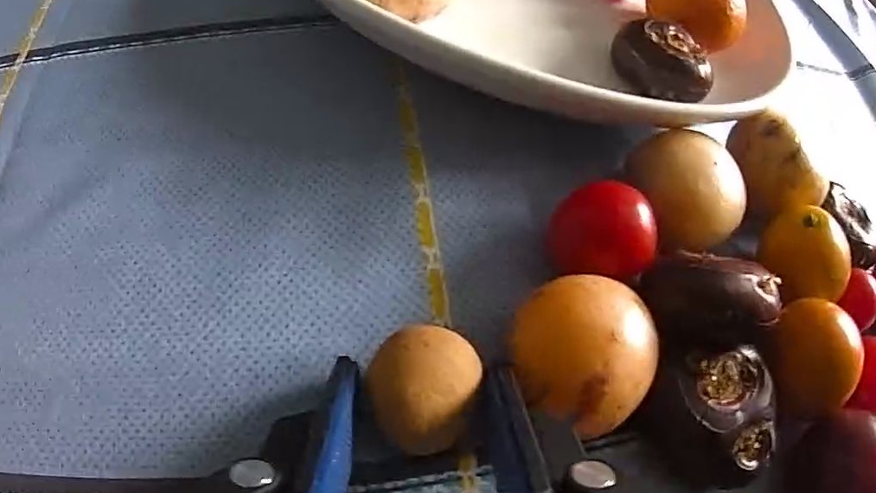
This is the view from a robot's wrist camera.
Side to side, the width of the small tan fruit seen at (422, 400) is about 2.5 cm.
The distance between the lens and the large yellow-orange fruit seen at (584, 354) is 11.1 cm.
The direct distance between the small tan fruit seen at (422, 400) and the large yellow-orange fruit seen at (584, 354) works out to 3.7 cm.
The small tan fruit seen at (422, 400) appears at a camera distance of 10.8 cm.
